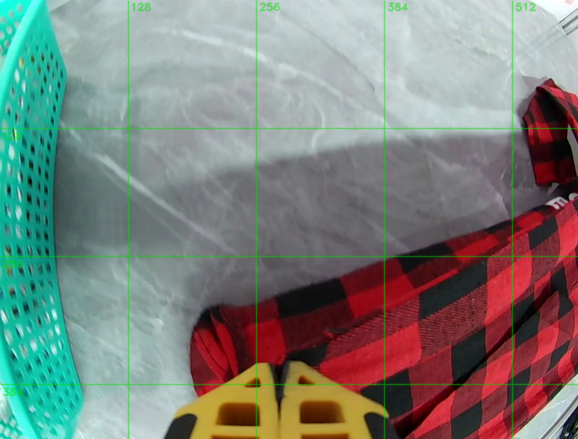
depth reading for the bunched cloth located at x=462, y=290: 6.9 inches
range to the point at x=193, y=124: 7.5 inches
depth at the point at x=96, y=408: 6.6 inches
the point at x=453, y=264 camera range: 7.2 inches
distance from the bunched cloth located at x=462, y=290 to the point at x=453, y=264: 0.8 inches
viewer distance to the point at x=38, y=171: 5.8 inches
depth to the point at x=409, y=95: 8.3 inches
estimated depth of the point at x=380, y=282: 7.3 inches
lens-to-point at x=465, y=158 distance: 8.3 inches
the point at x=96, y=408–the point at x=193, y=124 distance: 9.1 inches
